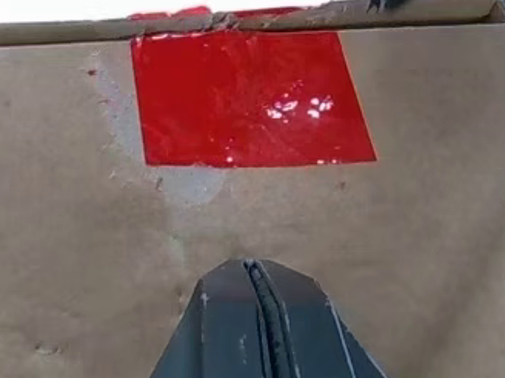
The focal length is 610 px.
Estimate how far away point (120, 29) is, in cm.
12.1
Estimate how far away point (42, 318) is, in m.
0.092
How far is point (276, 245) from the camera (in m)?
0.099
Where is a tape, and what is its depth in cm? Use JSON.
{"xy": [253, 100], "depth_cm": 11.5}
